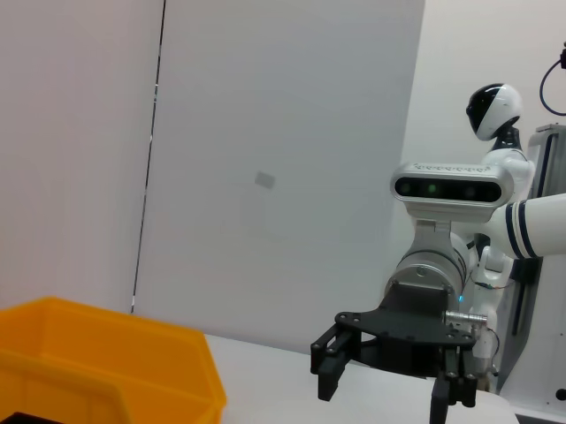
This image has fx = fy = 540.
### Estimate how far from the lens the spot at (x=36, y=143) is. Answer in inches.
23.9 inches

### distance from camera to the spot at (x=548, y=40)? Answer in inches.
95.8 inches

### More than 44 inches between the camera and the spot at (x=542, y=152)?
yes

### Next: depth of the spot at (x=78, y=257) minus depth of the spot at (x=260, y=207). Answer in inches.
-5.3 inches

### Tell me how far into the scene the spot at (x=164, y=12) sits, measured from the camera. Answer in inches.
34.0 inches

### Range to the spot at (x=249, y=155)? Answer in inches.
33.8 inches

